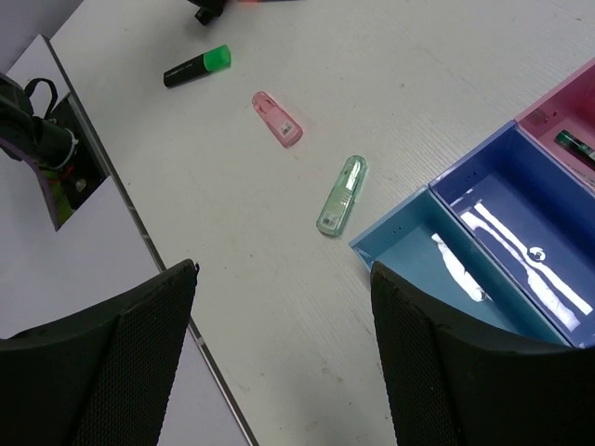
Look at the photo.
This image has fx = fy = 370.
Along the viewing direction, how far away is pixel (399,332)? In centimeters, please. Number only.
10.8

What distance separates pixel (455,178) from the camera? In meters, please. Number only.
0.283

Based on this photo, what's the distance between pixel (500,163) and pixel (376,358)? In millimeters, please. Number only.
204

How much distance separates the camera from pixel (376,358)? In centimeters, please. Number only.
33.2

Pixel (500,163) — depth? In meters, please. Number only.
0.313

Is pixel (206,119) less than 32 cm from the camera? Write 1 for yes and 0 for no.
0

